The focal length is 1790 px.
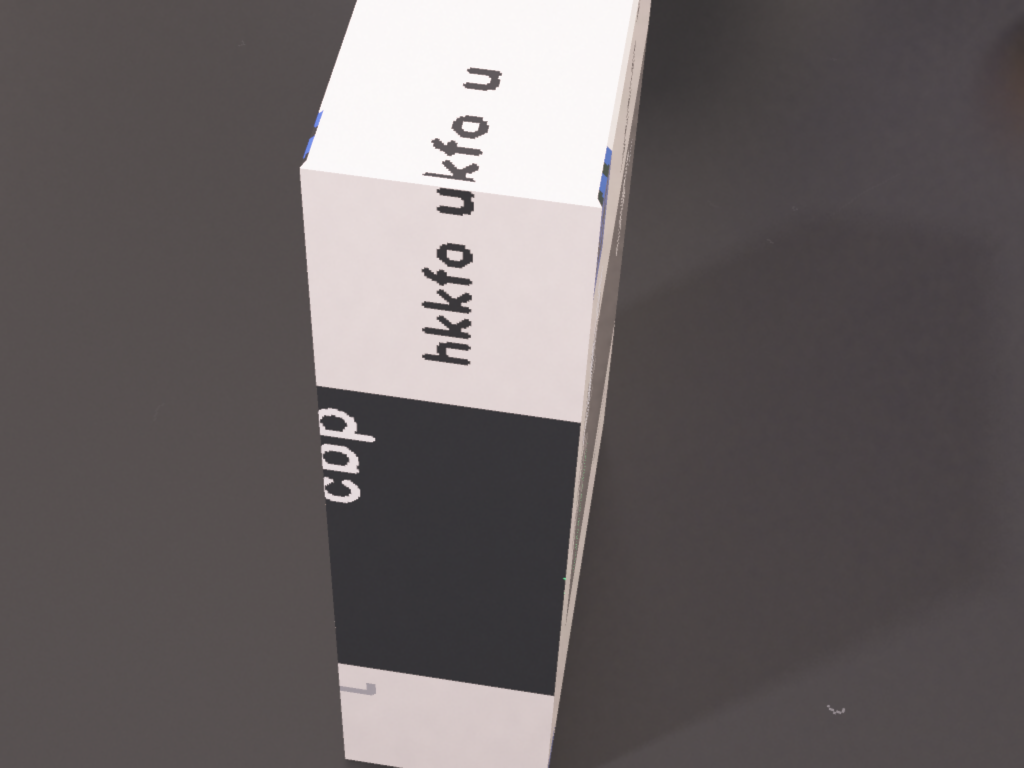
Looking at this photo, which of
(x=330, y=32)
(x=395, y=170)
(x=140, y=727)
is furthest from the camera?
(x=330, y=32)

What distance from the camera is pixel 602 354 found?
331mm

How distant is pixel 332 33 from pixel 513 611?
0.247 metres

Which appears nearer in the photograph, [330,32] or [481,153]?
[481,153]

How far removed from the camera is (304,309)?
0.438 metres

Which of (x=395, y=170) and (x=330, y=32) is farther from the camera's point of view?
(x=330, y=32)

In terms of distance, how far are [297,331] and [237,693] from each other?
3.95 inches

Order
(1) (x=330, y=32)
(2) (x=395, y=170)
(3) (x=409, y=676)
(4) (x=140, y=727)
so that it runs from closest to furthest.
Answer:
1. (2) (x=395, y=170)
2. (3) (x=409, y=676)
3. (4) (x=140, y=727)
4. (1) (x=330, y=32)

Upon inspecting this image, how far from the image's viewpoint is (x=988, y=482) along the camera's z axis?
41.0 centimetres

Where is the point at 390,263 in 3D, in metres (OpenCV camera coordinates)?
(-0.017, -0.017, 0.248)

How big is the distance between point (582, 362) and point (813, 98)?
260mm

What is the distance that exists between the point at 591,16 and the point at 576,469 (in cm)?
6.9

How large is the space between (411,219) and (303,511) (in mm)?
168

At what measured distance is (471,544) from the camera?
29.6 cm

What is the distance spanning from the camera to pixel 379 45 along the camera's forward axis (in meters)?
0.253

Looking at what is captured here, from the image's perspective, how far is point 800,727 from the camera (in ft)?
1.203

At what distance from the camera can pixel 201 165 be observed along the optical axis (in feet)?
1.542

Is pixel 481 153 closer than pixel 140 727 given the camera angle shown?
Yes

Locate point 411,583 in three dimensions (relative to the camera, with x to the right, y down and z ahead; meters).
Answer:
(-0.017, 0.034, 0.307)

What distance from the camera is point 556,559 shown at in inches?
11.62

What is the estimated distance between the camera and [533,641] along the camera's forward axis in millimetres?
315

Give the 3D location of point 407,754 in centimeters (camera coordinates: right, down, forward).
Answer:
(-2.1, 7.3, 35.3)

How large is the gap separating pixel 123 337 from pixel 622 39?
20.9 centimetres
